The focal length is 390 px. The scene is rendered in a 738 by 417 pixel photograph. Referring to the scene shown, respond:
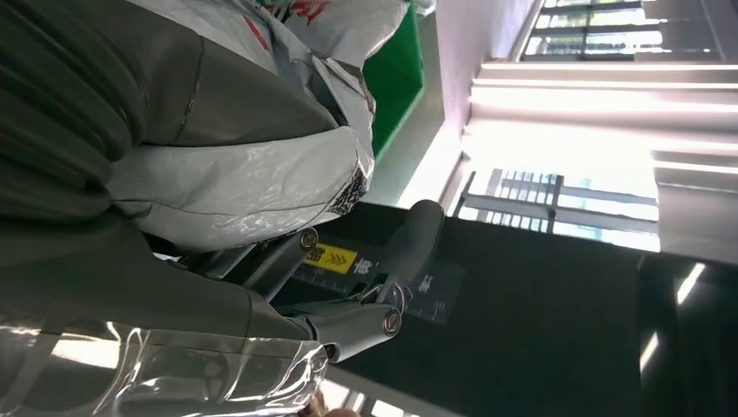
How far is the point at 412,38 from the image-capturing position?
0.652 meters

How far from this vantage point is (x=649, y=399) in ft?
0.677

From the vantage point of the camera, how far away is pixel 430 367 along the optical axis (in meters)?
0.250

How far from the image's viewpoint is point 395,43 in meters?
0.669

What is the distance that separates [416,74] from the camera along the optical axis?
2.247 feet
